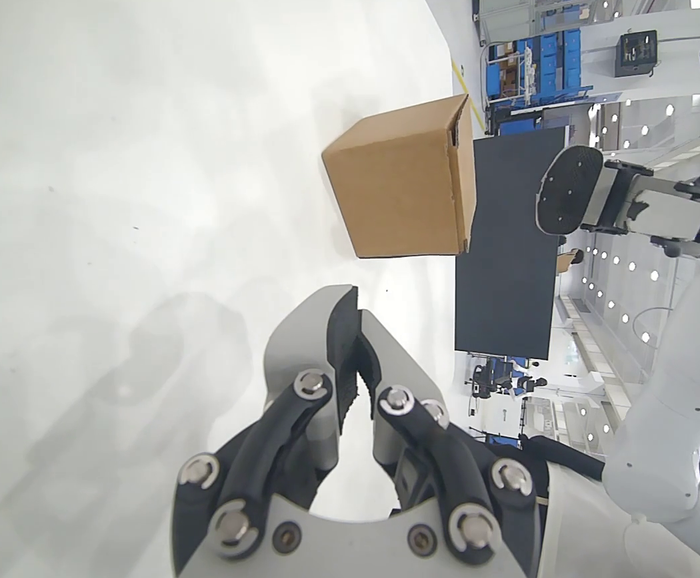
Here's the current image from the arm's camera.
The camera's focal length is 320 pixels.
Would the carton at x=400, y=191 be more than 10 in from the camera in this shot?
No.

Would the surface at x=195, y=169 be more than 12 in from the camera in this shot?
No.

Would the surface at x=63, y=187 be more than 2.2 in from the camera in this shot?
Yes.

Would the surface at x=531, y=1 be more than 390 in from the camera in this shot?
No.

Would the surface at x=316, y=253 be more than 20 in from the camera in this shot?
No.

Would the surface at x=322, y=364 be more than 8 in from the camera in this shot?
No.

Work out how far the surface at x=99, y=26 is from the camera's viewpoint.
4.1 in, roughly.

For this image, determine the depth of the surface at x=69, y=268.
Depth: 3.8 in.

